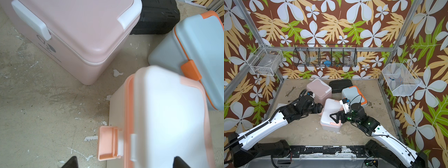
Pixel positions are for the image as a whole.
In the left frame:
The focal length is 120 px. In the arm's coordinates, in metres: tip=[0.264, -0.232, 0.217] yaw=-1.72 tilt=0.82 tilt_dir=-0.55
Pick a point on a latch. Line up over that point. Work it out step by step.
Latch: at (107, 144)
Going straight down, the gripper lands at: (104, 150)
Offset right in the image ≈ 0.004 m
Offset up in the image ≈ 0.008 m
Image right, in the arm's axes = (cos(yaw), sin(yaw)) = (cos(-1.72), sin(-1.72)) = (-0.149, -0.989)
Image up, in the arm's axes = (-sin(yaw), cos(yaw)) = (0.989, -0.149)
Move = offset right * image right + offset up * image up = 0.004 * (-0.149, -0.989) + 0.008 * (0.989, -0.149) = (0.007, -0.005) m
New position = tip + move = (0.264, -0.232) + (0.007, -0.005) = (0.271, -0.237) m
Length of the move = sqrt(0.007^2 + (-0.005)^2) = 0.009 m
Lined up before the move (within 0.02 m)? 0.009 < 0.02, so yes
